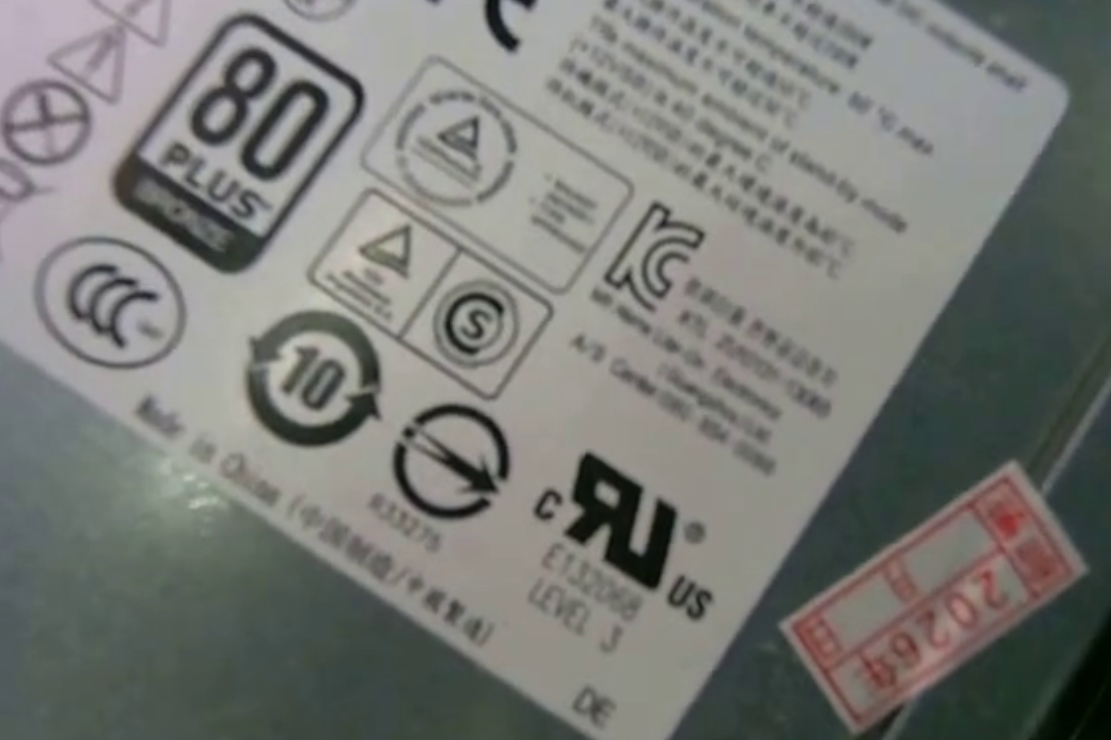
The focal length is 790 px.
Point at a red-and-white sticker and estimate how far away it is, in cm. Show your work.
Location: (927, 604)
Endpoints: (818, 680), (1052, 517)
Span in pixels = √((1052 − 818)² + (680 − 517)²) = 285 px
Physical span ≈ 1.5 cm
Distance from the camera = focal length × physical span ÷ span in pixels = 790 × 1.5 ÷ 285 = 4.2 cm
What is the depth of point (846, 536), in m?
0.041
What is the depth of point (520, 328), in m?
0.041
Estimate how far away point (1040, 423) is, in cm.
4.1
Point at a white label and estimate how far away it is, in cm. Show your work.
Location: (530, 268)
Endpoints: (205, 3), (862, 434)
Span in pixels = √((862 − 205)² + (434 − 3)²) = 786 px
Physical span ≈ 4.1 cm
Distance from the camera = focal length × physical span ÷ span in pixels = 790 × 4.1 ÷ 786 = 4.1 cm
